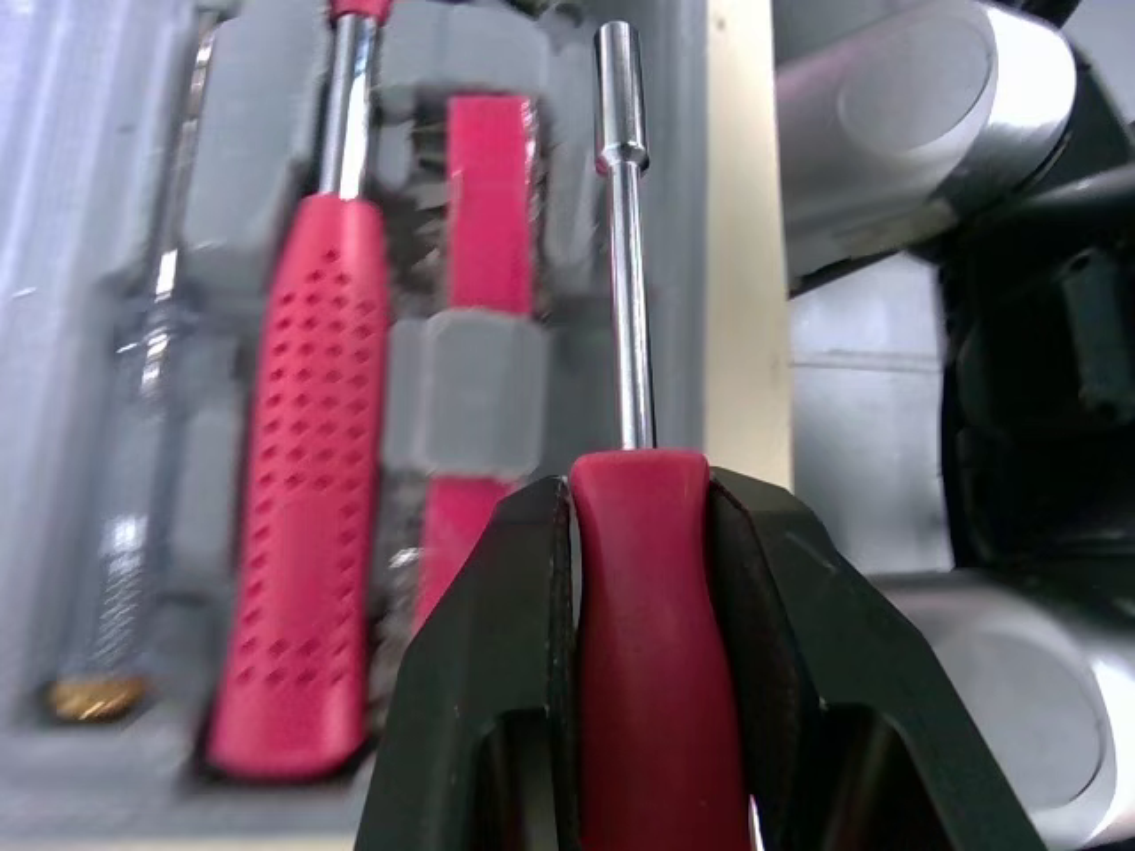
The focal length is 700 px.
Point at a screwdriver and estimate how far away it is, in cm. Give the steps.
Pixel: (289, 722)
Opposite edges: (257, 381), (382, 398)
Span in the image = √((382 - 257)² + (398 - 381)²) = 126 px
Actual span ≈ 2.1 cm
Depth = focal length × actual span / span in the image = 700 × 2.1 / 126 = 11.7 cm
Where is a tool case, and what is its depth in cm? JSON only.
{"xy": [89, 66], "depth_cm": 12.3}
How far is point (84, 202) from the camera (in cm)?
11.8
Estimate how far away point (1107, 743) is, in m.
0.21
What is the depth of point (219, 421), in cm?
12.4
